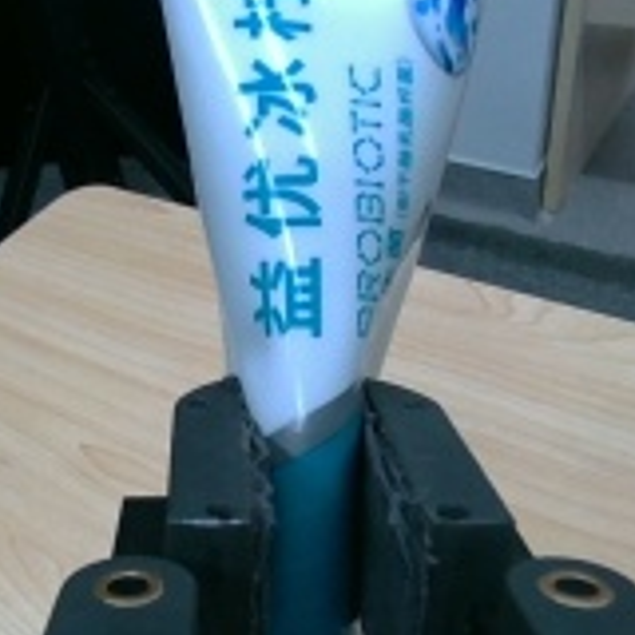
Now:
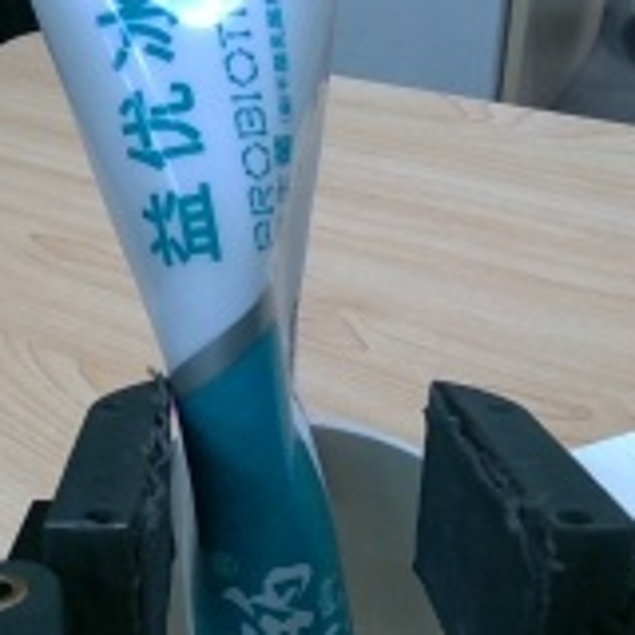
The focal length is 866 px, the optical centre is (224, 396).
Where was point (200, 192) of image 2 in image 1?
moved
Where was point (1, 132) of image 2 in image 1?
[53, 316]
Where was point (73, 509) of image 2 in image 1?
on the gripper
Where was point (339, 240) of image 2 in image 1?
hidden
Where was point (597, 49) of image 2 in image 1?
out of view
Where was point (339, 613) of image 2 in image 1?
on the gripper
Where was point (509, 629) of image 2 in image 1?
on the gripper
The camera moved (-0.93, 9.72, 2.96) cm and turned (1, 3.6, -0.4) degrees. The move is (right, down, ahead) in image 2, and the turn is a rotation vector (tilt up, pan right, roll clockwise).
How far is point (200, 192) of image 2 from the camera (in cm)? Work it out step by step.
Match in image 1: it moved, so can't triangulate
Estimated depth ≈ 8.1 cm
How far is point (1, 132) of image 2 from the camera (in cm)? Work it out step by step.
Match in image 1: (53, 316)
Lens distortion: small
Corrected for the turn = (53, 316) rotated by (-1, -3.6, 0.4) degrees = (-4, 329)
Shift in y = 329 - 132 = 197 px
Pixels from centre = 329 - 396 = -67 px
Depth = (focal length × move down - pixels from centre × move ahead) / shift = (866 × 9.72 - (-67) × 2.96) / 197 = (8417.52 - (-198.32)) / 197 = 8615.84 / 197 = 43.7 cm
